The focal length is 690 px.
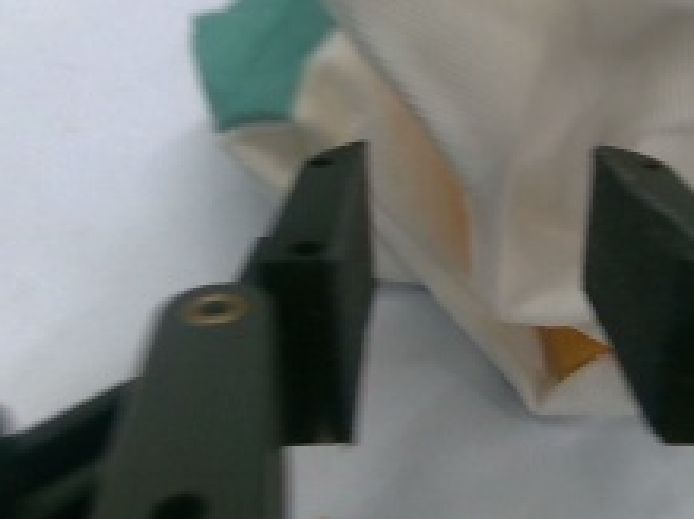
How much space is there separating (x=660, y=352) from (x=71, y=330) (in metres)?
0.141

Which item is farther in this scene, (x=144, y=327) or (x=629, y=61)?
(x=144, y=327)

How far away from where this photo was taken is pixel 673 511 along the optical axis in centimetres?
14.6

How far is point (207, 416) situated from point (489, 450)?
0.346ft

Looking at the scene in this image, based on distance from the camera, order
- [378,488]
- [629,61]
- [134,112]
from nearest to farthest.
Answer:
[629,61]
[378,488]
[134,112]

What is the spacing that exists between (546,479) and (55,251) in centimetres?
13.4

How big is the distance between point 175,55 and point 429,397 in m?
0.136

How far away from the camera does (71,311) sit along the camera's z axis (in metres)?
0.178

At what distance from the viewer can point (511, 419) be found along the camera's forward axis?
158 mm

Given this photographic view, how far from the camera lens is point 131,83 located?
0.217 meters

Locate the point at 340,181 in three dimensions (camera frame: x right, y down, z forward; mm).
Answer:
(-1, -11, 98)

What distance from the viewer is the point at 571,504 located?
148 mm

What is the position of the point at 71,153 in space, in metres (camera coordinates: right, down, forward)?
(-0.077, -0.030, 0.203)

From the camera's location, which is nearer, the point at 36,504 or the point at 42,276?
the point at 36,504

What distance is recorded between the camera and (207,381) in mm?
68

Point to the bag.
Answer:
(524, 314)

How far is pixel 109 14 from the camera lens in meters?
0.234

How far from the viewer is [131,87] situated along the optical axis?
216 mm
